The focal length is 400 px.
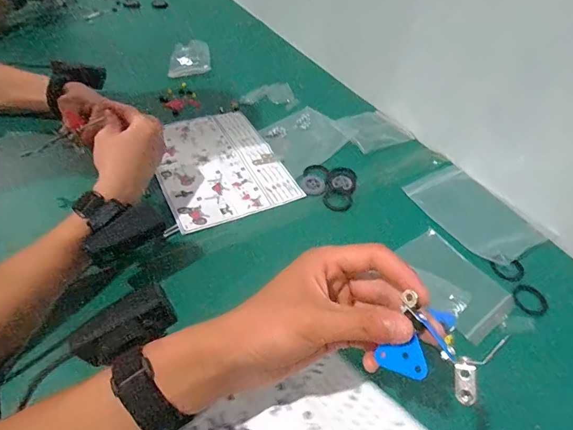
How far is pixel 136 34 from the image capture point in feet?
3.50

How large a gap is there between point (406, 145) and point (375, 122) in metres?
0.07

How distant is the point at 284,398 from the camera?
0.34 metres

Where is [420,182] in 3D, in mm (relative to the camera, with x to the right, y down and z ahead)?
(189, -46, 553)

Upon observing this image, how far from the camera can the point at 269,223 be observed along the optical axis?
0.49m

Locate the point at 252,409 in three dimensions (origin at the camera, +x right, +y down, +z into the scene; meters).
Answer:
(-0.028, 0.164, 0.335)

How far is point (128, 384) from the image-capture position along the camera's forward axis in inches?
10.20

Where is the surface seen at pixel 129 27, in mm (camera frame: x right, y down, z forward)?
(-405, -485, 1022)

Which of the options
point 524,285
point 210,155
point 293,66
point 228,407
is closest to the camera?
point 228,407

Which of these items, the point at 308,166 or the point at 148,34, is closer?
the point at 308,166

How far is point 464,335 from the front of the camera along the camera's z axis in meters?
0.40

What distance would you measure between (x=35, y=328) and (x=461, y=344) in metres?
0.39

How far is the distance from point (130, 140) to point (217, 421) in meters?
0.29

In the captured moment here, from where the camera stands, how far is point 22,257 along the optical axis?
352 mm

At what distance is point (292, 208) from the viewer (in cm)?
51.1

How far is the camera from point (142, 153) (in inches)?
17.10

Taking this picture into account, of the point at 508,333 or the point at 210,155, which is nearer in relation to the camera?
the point at 508,333

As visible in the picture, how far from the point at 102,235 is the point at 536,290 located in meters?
0.46

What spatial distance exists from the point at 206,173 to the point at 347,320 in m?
0.35

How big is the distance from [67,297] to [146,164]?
0.16m

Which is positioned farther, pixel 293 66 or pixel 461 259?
pixel 293 66

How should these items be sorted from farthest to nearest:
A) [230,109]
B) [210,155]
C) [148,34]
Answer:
[148,34] > [230,109] > [210,155]

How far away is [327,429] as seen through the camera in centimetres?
32.2
